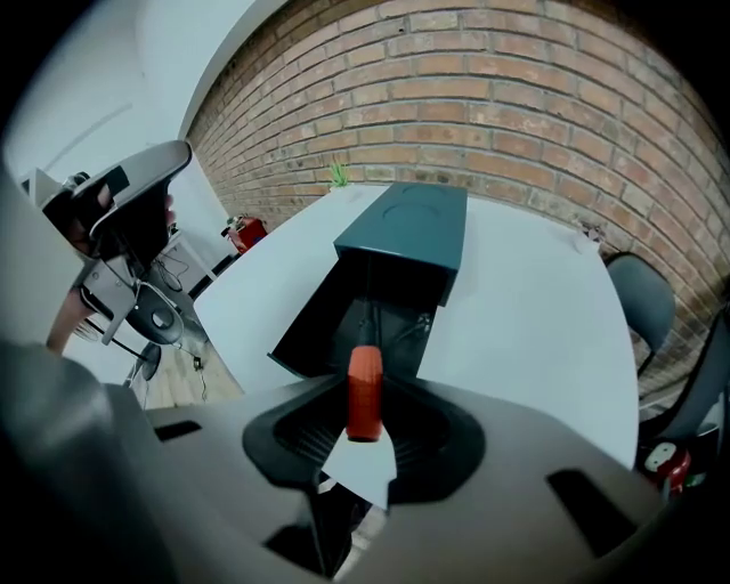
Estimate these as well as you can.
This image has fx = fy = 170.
Q1. Depth to the teal box near [411, 227], please. Tell me briefly.
A1. Close to 20.4 cm.

Q2. Does the camera see pixel [488, 240] from a shorter distance than the red handle near [363, 391]? True or false?
A2. false

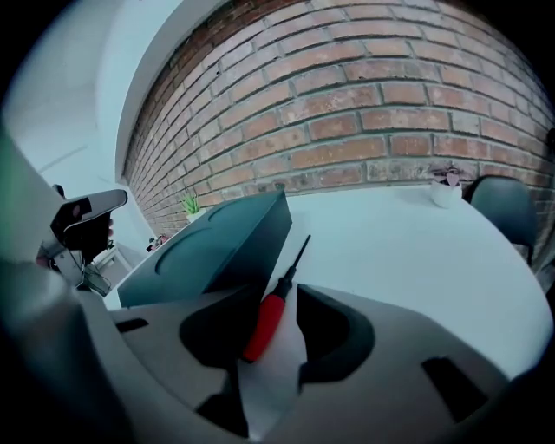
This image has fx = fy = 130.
Q3. Depth to the container near [209, 252], please. Tell me briefly.
A3. Close to 11.2 cm.

Q4. Does the camera see pixel [268, 187] from a shorter distance than pixel [195, 277]? True or false?
A4. false

